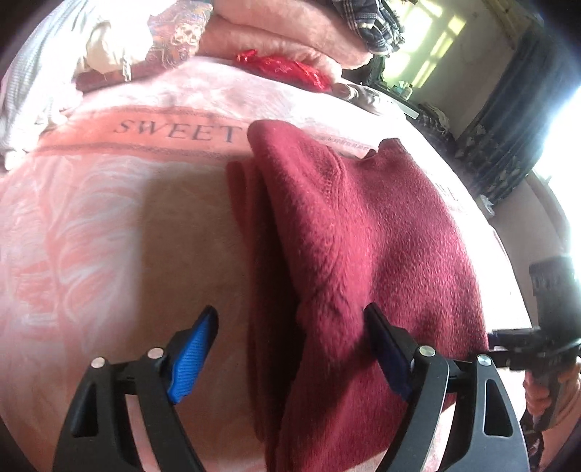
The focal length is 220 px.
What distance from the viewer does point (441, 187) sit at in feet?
1.40

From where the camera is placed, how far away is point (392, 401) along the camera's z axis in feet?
0.32

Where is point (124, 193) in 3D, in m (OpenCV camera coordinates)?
(-0.158, -0.052, 0.164)

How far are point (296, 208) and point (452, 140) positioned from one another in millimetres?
2415

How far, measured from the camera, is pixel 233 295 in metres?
0.15

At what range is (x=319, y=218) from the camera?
12.3cm

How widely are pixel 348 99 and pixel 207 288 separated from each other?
25.28 inches

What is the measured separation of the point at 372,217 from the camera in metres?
0.17

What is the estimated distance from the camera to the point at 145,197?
0.557 ft

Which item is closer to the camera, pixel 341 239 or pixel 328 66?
pixel 341 239

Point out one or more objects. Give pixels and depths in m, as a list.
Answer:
- word SWEET [178,131]: 0.235 m
- dark red sweater [356,236]: 0.147 m
- pink blanket [109,218]: 0.147 m

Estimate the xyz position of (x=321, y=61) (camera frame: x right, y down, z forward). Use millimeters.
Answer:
(101, -595, 523)

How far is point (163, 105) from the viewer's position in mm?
263

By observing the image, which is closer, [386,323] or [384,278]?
[386,323]

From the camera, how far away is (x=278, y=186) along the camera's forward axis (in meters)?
0.13

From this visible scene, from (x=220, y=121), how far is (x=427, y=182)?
0.29m

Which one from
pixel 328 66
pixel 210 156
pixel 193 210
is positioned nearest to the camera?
pixel 193 210

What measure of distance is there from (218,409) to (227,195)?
177 mm
